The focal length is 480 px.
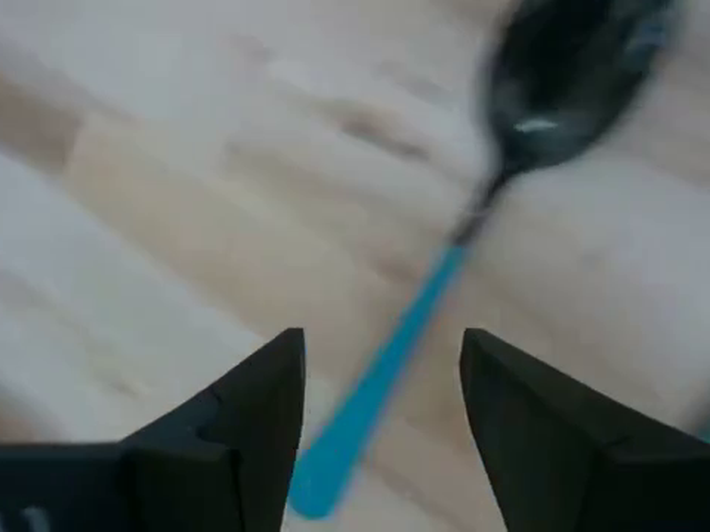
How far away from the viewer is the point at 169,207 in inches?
7.29

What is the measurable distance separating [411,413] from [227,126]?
0.12 m

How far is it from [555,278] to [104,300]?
0.17m

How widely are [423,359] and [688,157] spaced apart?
9.9cm

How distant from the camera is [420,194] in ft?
0.52

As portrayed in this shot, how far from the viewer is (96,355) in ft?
0.65

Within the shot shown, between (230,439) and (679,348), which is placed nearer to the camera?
(230,439)

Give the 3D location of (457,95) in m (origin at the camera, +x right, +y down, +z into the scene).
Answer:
(0.033, -0.055, 0.155)

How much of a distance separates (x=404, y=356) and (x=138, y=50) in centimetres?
15.6

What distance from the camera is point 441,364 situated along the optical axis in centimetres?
16.1

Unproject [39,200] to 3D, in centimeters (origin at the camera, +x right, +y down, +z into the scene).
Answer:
(-13.7, -2.8, 20.2)

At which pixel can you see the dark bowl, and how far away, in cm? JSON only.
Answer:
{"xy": [571, 67], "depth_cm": 13.5}

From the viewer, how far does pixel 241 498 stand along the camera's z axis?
0.197 feet

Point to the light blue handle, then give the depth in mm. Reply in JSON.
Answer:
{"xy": [372, 390], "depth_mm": 168}

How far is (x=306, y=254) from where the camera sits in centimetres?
17.1

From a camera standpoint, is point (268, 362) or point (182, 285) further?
point (182, 285)

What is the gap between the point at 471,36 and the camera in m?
0.15

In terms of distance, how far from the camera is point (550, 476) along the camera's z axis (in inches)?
2.74

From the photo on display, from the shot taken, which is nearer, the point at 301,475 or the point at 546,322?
the point at 546,322
